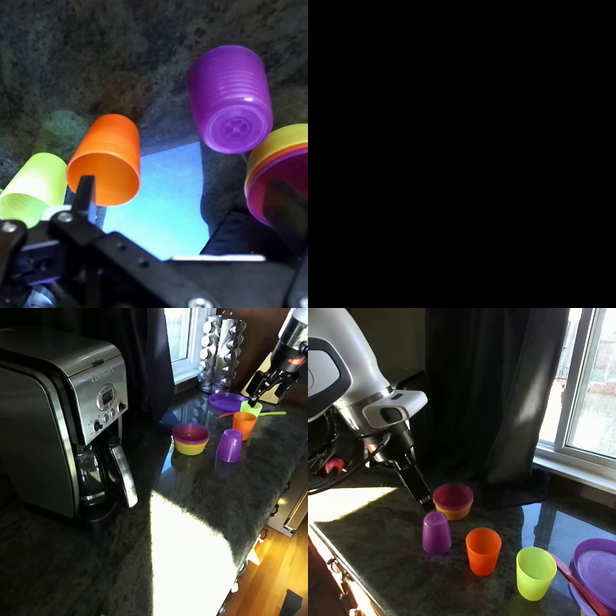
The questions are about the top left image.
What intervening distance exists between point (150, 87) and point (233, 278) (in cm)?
26.6

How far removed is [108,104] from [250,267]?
28.0cm

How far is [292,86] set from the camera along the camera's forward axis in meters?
0.327

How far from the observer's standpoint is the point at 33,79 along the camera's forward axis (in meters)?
0.335

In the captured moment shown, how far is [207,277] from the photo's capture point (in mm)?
91

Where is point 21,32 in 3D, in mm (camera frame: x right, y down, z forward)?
(-133, -122, 304)

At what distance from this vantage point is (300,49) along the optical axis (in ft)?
0.999

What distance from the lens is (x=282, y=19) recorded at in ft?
0.944

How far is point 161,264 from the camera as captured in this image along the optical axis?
8.7 centimetres

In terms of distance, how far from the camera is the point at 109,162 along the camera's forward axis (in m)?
0.338

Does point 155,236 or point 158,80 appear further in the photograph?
point 155,236

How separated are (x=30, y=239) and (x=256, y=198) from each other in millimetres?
295

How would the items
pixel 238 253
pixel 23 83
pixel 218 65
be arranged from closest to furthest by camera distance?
pixel 218 65
pixel 23 83
pixel 238 253

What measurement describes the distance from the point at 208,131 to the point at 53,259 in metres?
0.178

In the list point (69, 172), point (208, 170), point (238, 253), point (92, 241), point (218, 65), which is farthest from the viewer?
point (238, 253)

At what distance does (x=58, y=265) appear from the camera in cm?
11.3

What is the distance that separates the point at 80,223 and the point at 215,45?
24.6cm

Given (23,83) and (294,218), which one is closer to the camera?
(294,218)

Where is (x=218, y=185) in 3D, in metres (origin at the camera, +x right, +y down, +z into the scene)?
(0.082, 0.040, 0.419)

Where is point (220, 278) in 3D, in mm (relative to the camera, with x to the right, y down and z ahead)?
(19, 35, 91)

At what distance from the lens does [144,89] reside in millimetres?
336

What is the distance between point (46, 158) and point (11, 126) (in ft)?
0.195
